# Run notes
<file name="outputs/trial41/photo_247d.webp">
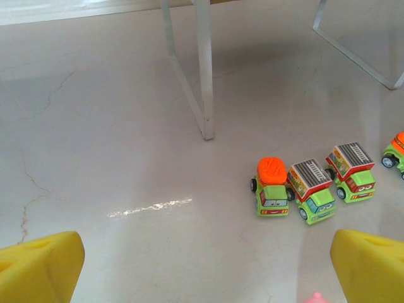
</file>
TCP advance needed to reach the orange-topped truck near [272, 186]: 12.0 centimetres
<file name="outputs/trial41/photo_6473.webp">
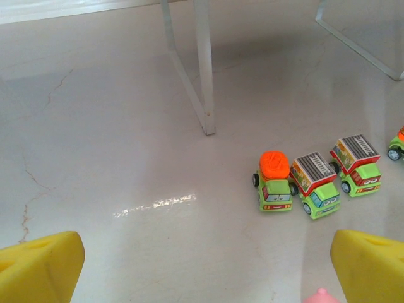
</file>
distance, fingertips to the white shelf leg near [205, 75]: 17.7 centimetres
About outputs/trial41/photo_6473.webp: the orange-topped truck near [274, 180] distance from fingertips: 14.3 centimetres
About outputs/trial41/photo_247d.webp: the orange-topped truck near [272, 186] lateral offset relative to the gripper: 6.1 centimetres to the right
